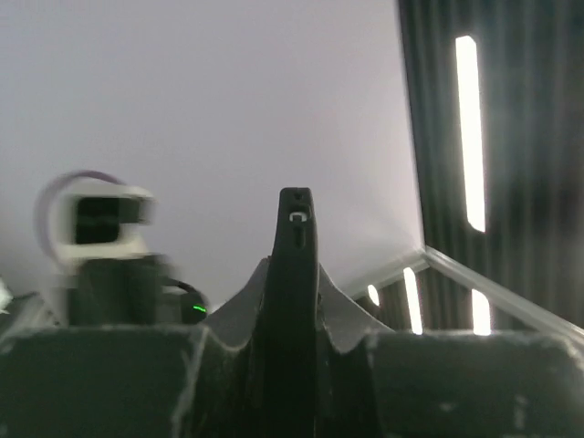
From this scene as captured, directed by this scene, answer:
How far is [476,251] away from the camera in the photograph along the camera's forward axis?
7.992ft

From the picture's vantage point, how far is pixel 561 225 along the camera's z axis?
1792 millimetres

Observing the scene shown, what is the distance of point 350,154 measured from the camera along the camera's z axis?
2.830 feet

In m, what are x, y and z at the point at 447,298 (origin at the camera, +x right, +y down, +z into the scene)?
(1.292, 0.652, 3.009)

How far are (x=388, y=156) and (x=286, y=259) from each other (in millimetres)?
854

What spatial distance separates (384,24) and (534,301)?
200.3 centimetres

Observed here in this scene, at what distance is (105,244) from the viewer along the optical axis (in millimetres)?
272

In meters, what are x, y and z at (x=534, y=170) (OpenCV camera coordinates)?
(1.247, -0.270, 1.841)

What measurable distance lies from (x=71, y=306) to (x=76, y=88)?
55.6cm

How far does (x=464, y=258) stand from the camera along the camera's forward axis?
2.573 meters

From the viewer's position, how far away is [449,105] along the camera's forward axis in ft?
7.447

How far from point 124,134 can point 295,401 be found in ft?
2.367

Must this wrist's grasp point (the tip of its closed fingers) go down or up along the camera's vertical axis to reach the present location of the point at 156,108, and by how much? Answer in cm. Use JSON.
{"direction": "up", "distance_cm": 23.8}

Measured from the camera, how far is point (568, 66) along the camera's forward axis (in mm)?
1551

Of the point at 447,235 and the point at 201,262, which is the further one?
the point at 447,235

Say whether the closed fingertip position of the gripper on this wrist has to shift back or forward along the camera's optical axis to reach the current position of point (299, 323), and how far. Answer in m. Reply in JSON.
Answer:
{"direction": "back", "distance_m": 0.064}

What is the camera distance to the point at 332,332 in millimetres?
73

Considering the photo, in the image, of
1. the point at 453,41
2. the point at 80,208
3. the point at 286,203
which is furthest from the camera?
the point at 453,41

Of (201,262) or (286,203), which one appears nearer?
(286,203)

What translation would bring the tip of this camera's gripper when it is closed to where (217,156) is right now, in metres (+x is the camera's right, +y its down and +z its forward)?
(-0.163, -0.156, 0.606)

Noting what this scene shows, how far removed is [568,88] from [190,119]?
171.3 cm

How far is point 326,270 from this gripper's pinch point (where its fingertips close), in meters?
0.806

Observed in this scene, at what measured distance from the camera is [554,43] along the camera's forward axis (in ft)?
5.172

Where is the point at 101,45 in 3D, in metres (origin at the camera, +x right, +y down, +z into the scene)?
(-0.344, -0.314, 0.627)

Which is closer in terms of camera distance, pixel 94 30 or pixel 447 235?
pixel 94 30

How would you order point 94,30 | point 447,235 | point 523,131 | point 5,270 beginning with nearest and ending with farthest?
point 94,30 → point 5,270 → point 523,131 → point 447,235

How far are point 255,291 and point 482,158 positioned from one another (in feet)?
7.754
